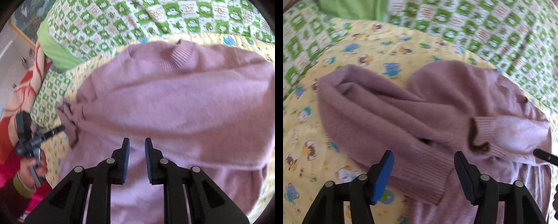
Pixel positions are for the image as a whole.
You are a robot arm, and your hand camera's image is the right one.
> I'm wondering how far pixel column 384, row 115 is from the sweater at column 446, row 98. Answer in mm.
100
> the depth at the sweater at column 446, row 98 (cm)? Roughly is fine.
19
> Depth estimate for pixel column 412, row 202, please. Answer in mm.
133
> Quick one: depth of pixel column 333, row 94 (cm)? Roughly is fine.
13
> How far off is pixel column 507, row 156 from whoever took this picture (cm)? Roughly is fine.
18
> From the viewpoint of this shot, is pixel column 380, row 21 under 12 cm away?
No.
